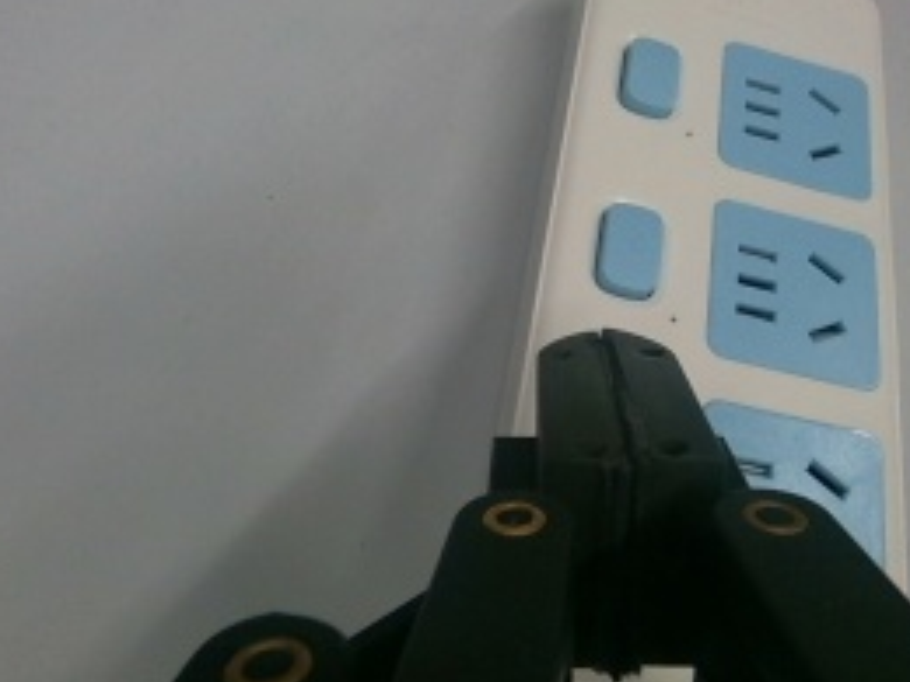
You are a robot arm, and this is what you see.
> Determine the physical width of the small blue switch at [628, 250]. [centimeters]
1.1 cm
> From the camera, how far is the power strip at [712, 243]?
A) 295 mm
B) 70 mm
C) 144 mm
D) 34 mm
C
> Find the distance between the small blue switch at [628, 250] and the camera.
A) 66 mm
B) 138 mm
B
